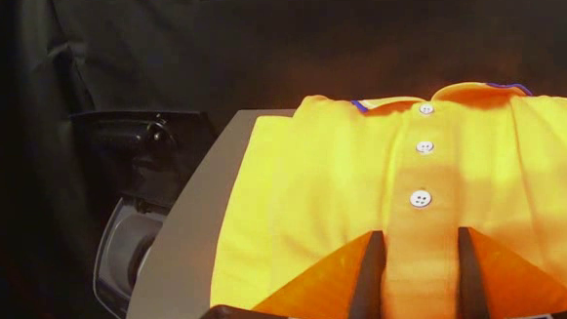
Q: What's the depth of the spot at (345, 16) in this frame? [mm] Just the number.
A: 545
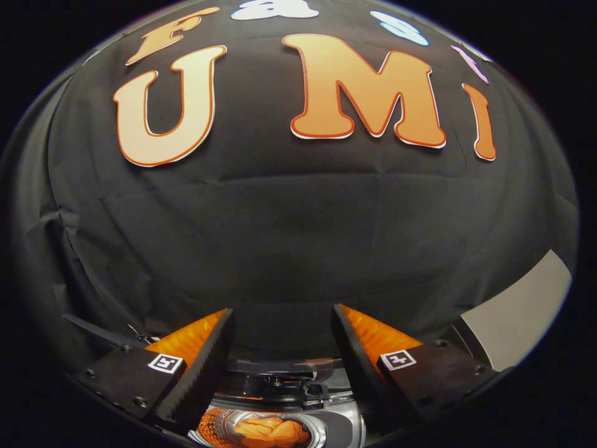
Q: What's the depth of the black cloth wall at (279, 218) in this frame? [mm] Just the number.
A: 443
